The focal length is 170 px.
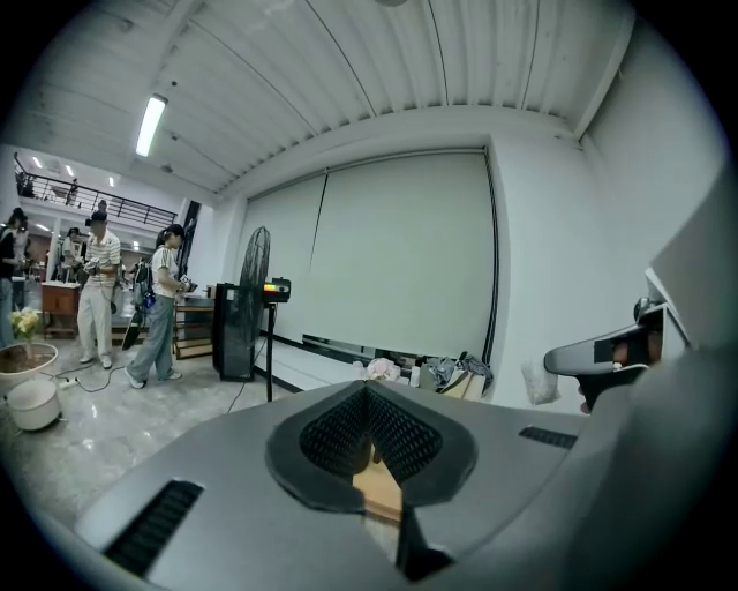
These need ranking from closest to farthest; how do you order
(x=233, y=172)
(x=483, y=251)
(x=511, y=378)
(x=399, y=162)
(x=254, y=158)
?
(x=511, y=378)
(x=483, y=251)
(x=399, y=162)
(x=254, y=158)
(x=233, y=172)

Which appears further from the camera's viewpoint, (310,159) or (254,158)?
(254,158)

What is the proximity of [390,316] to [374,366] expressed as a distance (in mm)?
727

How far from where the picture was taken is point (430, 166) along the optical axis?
1390mm

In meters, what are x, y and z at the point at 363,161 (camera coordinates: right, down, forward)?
(-0.039, -1.523, 1.635)

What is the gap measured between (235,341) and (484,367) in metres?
2.305

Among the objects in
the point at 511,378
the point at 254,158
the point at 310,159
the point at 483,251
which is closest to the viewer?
the point at 511,378

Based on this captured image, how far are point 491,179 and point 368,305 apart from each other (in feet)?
5.308

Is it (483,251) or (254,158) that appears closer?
(483,251)

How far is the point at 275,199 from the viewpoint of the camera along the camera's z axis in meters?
2.192

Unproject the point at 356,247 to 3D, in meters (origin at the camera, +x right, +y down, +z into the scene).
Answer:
(-0.100, -0.486, 1.623)

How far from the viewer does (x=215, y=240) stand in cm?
257.9

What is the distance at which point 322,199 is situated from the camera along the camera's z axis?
183.6cm

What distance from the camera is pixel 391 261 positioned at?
4.905ft

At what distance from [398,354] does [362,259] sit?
3.277 feet

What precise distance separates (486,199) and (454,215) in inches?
12.99

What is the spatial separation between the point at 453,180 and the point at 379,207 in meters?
0.736

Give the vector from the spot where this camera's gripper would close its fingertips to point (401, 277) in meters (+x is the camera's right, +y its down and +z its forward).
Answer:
(0.286, -0.231, 1.349)

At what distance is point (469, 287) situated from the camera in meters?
1.269

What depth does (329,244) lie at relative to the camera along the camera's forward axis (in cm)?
174.5

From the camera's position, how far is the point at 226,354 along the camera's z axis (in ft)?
5.011

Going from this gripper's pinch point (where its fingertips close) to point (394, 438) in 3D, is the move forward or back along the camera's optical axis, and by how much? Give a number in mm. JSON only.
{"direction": "back", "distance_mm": 35}

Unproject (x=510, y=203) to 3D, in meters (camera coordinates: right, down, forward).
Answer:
(1.033, -0.686, 0.959)

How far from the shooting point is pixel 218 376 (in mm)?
1538

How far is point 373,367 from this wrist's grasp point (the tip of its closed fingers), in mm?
738

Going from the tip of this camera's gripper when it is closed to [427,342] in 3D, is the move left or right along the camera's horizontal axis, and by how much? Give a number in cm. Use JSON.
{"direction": "right", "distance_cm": 48.8}

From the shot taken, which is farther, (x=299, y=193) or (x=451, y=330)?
(x=299, y=193)
